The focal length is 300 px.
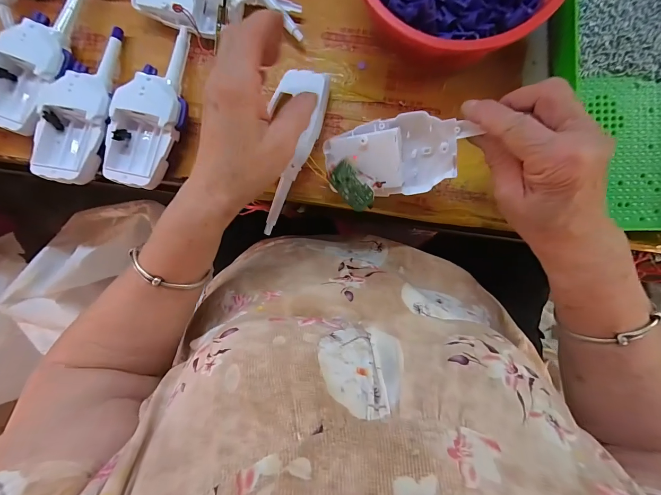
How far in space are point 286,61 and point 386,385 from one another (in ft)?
1.04

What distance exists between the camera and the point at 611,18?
0.28 m

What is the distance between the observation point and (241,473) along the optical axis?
5.31 inches

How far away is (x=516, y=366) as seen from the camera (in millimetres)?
191

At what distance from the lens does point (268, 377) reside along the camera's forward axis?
168 millimetres

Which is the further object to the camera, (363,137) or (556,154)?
(363,137)

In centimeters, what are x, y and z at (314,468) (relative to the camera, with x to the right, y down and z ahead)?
(-0.8, 10.3, 14.0)

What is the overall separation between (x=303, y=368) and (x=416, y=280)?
177mm

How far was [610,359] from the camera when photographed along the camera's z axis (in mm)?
233

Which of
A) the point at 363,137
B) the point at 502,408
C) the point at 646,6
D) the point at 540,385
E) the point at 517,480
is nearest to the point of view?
the point at 517,480

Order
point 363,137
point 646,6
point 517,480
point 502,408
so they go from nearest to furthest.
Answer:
point 517,480 → point 502,408 → point 363,137 → point 646,6

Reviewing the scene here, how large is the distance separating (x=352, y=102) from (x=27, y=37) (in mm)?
324

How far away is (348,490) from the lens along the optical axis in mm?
134

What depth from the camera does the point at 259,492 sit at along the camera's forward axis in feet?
0.43

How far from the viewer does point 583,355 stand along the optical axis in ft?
0.82

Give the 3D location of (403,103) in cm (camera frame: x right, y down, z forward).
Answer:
(7.6, -14.9, 31.0)

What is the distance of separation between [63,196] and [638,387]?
1.54 meters

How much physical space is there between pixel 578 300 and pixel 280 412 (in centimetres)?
22.8

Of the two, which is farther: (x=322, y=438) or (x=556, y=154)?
(x=556, y=154)

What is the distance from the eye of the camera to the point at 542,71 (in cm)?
30.3

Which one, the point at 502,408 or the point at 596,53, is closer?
the point at 502,408

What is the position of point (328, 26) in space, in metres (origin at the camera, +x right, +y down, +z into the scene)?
(-0.003, -0.232, 0.315)

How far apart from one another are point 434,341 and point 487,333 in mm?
45
